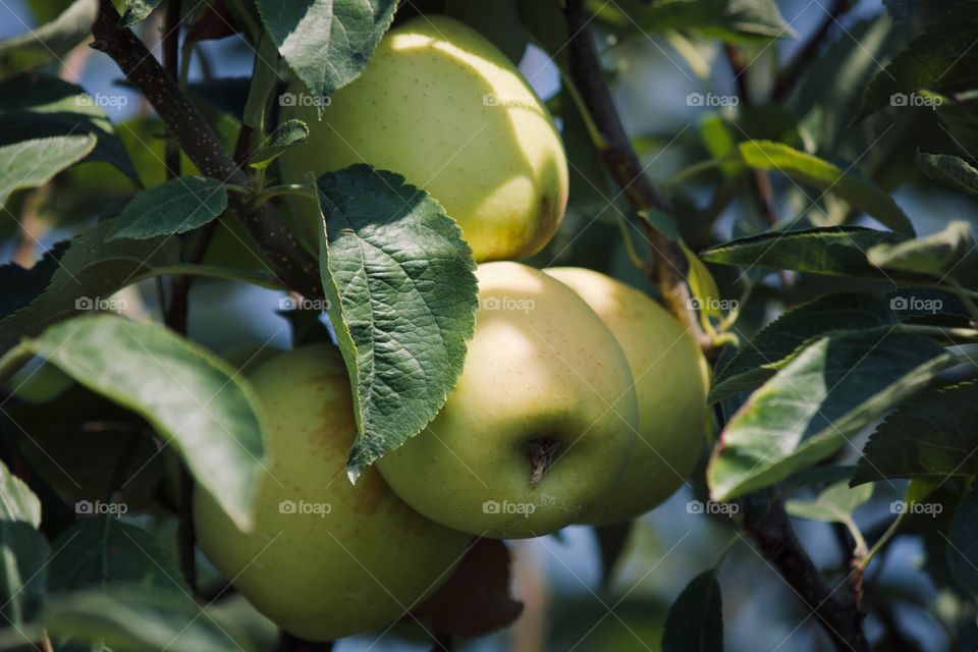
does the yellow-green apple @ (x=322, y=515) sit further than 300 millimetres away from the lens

yes

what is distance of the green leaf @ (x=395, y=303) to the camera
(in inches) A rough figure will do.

about 16 inches

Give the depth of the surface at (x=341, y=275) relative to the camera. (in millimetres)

about 397 millimetres

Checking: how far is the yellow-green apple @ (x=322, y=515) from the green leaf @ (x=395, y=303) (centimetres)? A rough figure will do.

about 7 centimetres

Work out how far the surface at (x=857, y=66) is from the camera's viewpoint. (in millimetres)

about 585 millimetres

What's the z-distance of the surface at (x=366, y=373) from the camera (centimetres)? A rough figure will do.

about 39 centimetres

